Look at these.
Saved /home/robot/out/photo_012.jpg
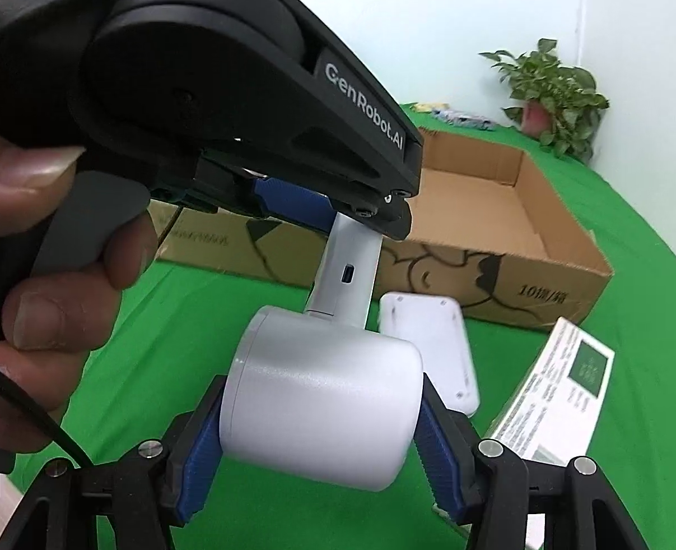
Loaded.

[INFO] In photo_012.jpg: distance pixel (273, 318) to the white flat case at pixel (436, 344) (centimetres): 15.9
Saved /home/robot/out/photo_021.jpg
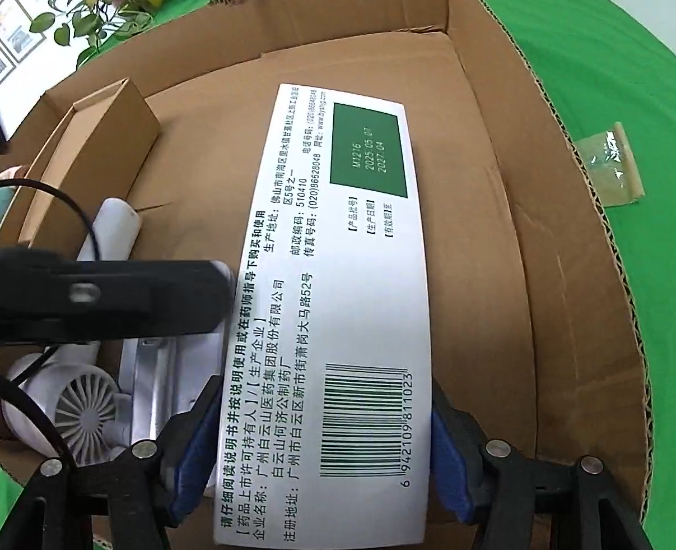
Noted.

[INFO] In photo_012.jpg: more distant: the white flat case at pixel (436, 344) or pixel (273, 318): white flat case at pixel (436, 344)
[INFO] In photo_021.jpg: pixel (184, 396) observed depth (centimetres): 14.9
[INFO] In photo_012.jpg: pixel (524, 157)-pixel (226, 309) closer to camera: pixel (226, 309)
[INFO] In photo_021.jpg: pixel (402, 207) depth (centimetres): 13.3
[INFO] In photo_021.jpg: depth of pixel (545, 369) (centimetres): 12.2
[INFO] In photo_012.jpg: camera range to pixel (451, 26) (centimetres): 105.1
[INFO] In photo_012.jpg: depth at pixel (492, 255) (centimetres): 24.4
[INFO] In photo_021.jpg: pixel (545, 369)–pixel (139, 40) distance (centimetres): 41.4
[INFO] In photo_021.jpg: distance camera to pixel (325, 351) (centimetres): 10.5
